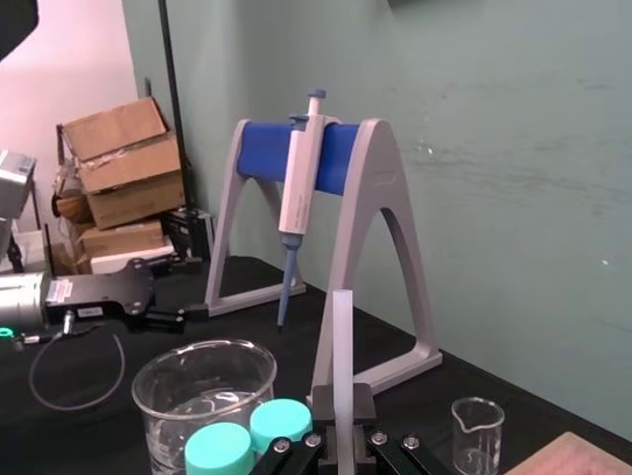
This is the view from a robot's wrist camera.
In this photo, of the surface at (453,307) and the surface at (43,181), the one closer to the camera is the surface at (453,307).
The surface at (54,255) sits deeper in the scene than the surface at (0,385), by 181.9 cm.
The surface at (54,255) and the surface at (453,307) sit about 217.4 cm from each other.
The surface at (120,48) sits 242.6 cm from the camera.
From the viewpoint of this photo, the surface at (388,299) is 101.9 cm away.
